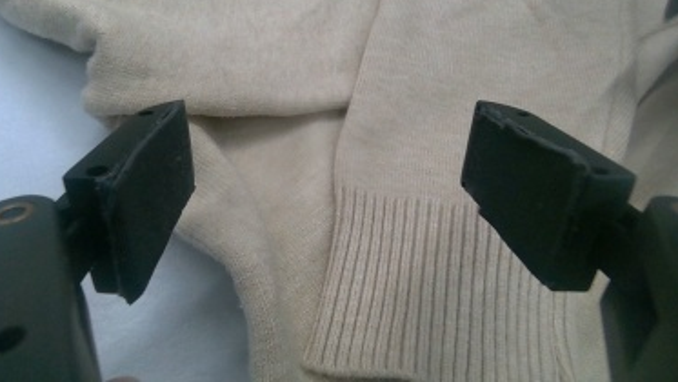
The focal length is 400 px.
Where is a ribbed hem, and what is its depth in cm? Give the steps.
Location: (437, 313)
Endpoints: (328, 280), (563, 306)
Span in pixels = sqrt((563 - 328)^2 + (306 - 280)^2) = 236 px
Actual span ≈ 7.4 cm
Depth = focal length * actual span / span in pixels = 400 * 7.4 / 236 = 12.5 cm
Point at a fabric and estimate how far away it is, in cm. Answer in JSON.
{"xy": [329, 50], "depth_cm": 18.3}
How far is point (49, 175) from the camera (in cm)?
14.5
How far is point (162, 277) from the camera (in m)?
0.131
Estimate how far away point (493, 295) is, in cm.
12.3
